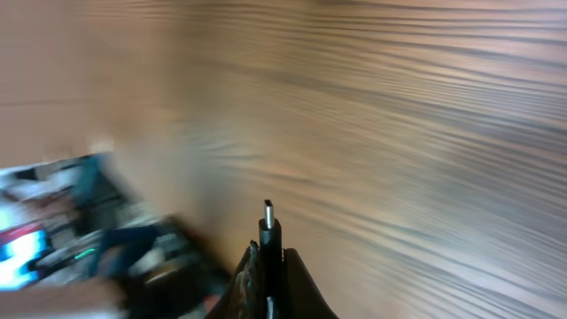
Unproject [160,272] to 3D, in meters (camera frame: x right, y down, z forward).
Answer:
(-0.176, 0.168, 0.418)

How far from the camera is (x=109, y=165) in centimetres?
79.8

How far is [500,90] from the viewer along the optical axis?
6.22 inches

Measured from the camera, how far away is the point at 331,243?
0.274m

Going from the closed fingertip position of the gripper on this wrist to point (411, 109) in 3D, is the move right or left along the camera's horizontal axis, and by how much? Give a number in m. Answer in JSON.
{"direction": "right", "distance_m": 0.089}

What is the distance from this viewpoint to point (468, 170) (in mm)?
179

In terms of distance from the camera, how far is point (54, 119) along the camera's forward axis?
695 mm

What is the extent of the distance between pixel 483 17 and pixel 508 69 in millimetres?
32

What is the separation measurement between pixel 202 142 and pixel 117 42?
31.5 cm

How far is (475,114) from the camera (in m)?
0.169

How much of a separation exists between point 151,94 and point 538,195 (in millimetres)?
504

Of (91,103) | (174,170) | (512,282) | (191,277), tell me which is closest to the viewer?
(512,282)

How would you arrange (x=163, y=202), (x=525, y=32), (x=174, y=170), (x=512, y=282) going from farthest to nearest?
1. (x=163, y=202)
2. (x=174, y=170)
3. (x=512, y=282)
4. (x=525, y=32)

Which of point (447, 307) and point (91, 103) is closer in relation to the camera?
point (447, 307)

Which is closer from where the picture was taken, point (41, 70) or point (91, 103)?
point (41, 70)

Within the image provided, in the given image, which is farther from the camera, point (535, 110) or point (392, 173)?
point (392, 173)

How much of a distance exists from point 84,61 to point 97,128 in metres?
0.171

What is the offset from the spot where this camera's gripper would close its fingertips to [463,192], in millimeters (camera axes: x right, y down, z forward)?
(118, -12, 88)

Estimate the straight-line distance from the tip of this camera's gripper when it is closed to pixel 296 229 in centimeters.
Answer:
21.6

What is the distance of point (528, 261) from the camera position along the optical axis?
167 millimetres

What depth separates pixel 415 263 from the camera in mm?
218

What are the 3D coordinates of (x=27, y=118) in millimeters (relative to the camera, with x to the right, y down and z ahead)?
(-589, -92, 662)

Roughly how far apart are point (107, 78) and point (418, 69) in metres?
0.662

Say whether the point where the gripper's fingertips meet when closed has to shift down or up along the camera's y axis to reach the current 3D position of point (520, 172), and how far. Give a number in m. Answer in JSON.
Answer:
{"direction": "up", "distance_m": 0.027}

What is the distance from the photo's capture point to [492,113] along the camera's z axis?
0.536ft

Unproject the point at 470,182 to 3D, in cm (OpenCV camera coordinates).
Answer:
(11.9, 1.6, 17.9)

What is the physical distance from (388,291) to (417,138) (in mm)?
133
